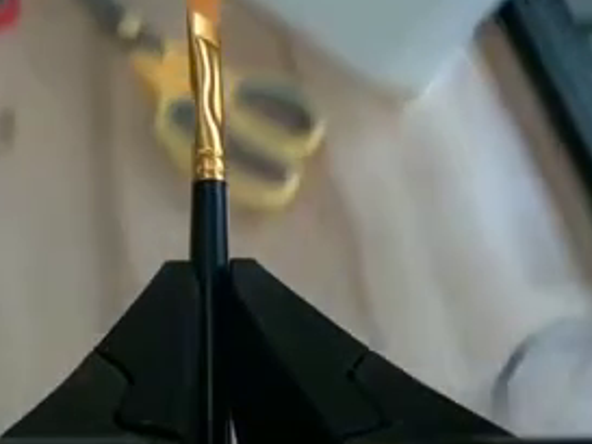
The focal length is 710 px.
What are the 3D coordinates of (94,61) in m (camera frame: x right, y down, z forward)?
(-0.096, -0.077, 0.325)

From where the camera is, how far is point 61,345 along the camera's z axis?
0.25m

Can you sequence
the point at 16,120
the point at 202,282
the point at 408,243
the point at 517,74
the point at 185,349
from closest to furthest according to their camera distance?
the point at 185,349 → the point at 202,282 → the point at 16,120 → the point at 408,243 → the point at 517,74

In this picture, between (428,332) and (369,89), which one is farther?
(369,89)

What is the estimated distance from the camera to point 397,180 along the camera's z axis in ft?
1.15

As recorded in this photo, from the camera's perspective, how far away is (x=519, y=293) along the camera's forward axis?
0.34 metres

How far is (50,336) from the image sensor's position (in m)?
0.25

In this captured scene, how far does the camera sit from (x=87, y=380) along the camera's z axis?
0.07 meters

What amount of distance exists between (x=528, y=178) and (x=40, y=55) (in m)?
0.25

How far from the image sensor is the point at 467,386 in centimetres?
30.7

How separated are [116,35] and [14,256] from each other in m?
0.13

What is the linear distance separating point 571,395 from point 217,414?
264mm

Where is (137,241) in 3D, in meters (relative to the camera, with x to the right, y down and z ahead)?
(-0.065, 0.008, 0.286)

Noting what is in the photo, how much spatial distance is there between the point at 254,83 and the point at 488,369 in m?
0.16

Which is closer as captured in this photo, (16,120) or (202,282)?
(202,282)

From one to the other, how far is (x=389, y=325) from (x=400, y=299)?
14 millimetres

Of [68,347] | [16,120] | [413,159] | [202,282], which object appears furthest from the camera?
[413,159]

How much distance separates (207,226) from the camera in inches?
4.24

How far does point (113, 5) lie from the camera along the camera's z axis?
0.34 meters

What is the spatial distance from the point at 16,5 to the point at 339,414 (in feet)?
1.03

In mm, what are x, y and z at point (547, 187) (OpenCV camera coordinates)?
(121, -18, 379)

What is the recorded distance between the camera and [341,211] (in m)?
0.33

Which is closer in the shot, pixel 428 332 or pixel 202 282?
pixel 202 282
